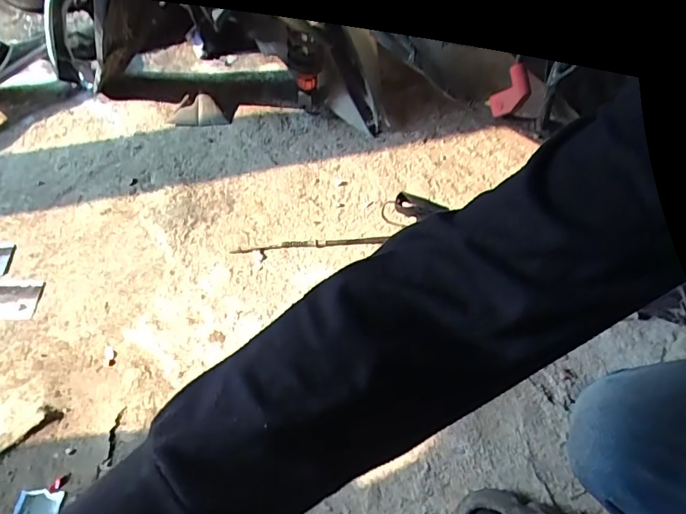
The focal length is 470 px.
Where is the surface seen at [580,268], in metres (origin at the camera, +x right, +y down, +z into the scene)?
(0.107, 0.005, 0.212)

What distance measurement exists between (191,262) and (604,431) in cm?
53.6

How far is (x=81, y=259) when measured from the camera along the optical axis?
0.682 metres

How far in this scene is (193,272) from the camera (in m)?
0.667

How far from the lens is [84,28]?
83.6cm

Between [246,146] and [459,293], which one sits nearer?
[459,293]

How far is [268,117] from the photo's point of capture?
2.822 feet

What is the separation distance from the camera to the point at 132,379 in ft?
1.913

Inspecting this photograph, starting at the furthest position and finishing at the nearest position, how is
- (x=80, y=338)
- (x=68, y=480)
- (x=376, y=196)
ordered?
(x=376, y=196) → (x=80, y=338) → (x=68, y=480)

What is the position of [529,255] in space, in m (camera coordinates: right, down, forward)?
(0.083, 0.000, 0.211)

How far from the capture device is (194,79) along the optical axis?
38.75 inches

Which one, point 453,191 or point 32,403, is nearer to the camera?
point 32,403

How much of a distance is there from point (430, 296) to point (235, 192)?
0.587 metres

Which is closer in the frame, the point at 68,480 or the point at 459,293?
the point at 459,293

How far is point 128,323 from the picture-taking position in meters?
0.629

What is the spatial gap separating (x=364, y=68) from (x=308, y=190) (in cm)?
24.8

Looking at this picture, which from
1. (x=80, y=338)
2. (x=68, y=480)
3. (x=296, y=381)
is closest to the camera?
(x=296, y=381)

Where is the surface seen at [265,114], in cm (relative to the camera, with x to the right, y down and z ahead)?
(-14.0, -25.7, 85.4)

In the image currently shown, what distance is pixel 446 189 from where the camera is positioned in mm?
766

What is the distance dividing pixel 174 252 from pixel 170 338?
13.4 cm

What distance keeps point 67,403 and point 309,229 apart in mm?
384

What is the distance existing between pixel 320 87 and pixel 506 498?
0.689m

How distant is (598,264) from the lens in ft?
0.696
